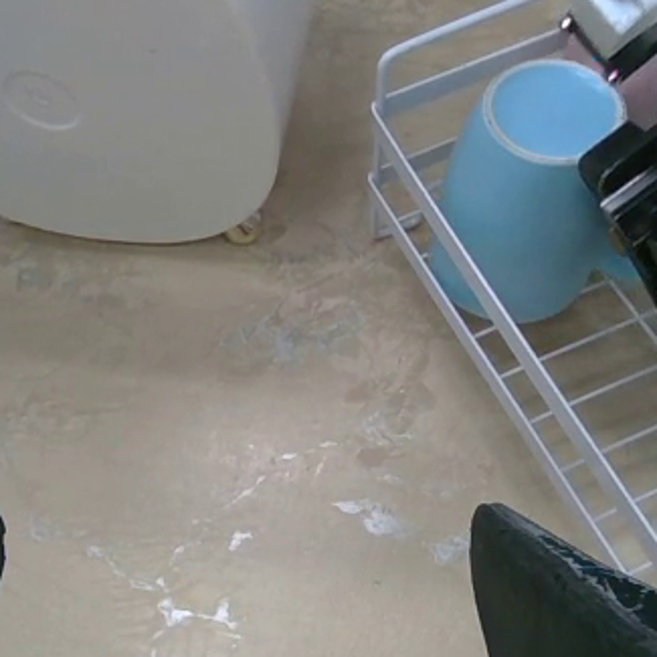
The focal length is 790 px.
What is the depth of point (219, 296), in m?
0.471
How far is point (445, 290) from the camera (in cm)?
40.4
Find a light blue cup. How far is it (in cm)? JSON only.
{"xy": [526, 221], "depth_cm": 33.2}
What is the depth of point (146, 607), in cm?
39.8
